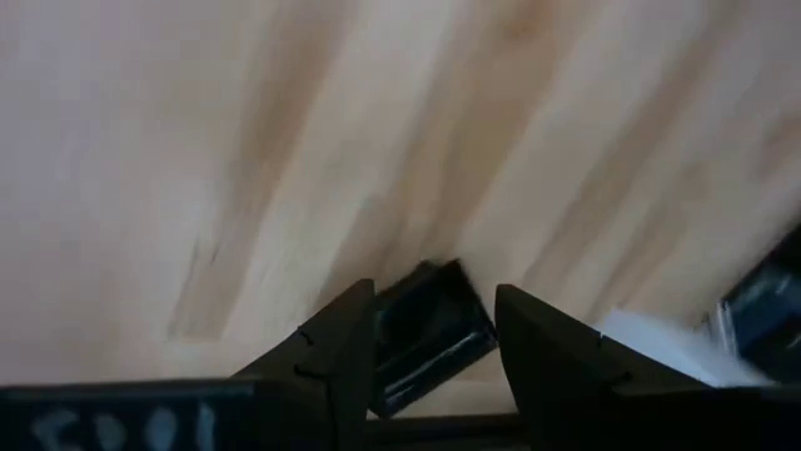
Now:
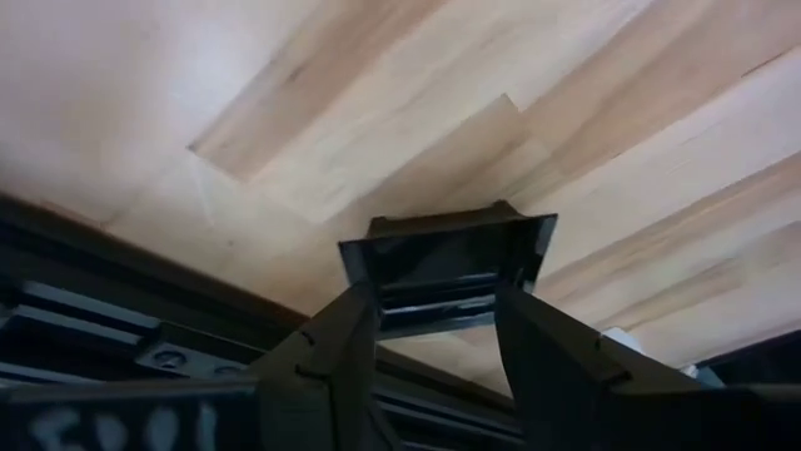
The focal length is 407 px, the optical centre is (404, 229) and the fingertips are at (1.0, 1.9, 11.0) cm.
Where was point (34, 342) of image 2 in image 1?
out of view
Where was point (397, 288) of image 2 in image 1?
[388, 367]
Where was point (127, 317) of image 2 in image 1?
out of view
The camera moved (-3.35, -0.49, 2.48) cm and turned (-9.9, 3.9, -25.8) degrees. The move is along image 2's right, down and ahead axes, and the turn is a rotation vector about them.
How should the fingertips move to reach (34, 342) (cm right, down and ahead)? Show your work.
Match in image 1: out of view, so can't triangulate
Depth by eye ~ 12.4 cm
Right of the camera = (x - centre x) * depth / focal length = (34 - 404) * 12.4 / 407 = -11.3 cm
Down from the camera = (y - centre y) * depth / focal length = (342 - 229) * 12.4 / 407 = 3.4 cm
Offset = (right, down, depth) - fingertips = (-11.3, 3.4, 12.4) - (1.0, 1.9, 11.0) = (-12.3, 1.5, 1.4) cm
Between the fingers? no
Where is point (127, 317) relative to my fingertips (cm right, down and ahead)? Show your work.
Match in image 1: out of view, so can't triangulate
Depth by eye ~ 11.9 cm
Right of the camera = (x - centre x) * depth / focal length = (127 - 404) * 11.9 / 407 = -8.1 cm
Down from the camera = (y - centre y) * depth / focal length = (317 - 229) * 11.9 / 407 = 2.6 cm
Offset = (right, down, depth) - fingertips = (-8.1, 2.6, 11.9) - (1.0, 1.9, 11.0) = (-9.1, 0.7, 0.9) cm
Between the fingers? no
